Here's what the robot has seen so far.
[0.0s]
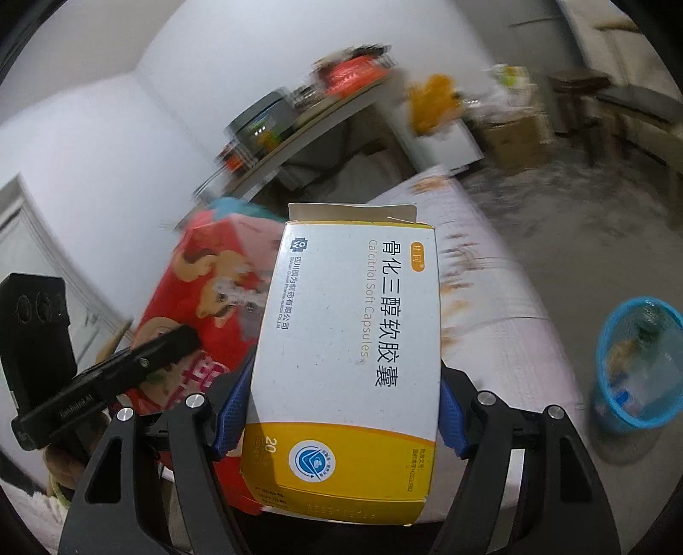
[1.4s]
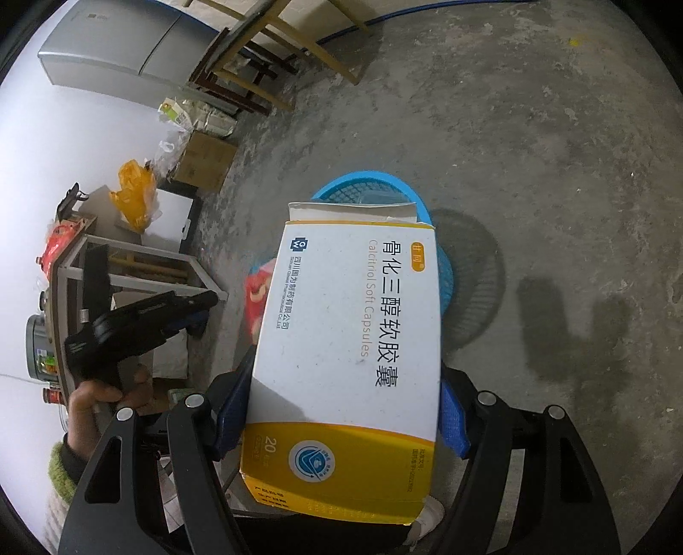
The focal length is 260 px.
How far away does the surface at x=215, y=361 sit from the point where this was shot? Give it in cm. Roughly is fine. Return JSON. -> {"value_cm": 104}
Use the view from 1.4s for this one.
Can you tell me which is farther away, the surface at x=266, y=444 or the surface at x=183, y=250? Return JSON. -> {"value": "surface at x=183, y=250"}
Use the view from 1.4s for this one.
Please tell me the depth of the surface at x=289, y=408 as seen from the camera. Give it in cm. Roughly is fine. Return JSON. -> {"value_cm": 8}
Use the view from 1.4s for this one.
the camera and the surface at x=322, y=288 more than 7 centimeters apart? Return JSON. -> {"value": true}
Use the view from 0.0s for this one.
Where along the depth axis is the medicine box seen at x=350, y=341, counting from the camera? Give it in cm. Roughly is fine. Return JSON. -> {"value_cm": 9}
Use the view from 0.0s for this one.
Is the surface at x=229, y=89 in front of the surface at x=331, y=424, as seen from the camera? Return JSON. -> {"value": false}
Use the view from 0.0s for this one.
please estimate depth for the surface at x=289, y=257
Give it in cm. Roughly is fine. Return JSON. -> {"value_cm": 11}
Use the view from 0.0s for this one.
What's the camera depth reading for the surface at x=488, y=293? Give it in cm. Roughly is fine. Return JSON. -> {"value_cm": 24}
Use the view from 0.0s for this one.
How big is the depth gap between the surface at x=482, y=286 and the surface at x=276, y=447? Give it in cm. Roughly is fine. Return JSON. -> {"value_cm": 17}
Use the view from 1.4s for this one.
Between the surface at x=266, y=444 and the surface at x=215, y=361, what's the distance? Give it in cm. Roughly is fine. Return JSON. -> {"value_cm": 113}
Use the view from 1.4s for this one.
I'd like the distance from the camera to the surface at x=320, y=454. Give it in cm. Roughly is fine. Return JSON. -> {"value_cm": 8}
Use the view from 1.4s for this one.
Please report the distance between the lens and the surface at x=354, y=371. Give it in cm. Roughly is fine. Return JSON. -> {"value_cm": 9}
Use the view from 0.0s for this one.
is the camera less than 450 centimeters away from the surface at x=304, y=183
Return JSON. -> {"value": true}
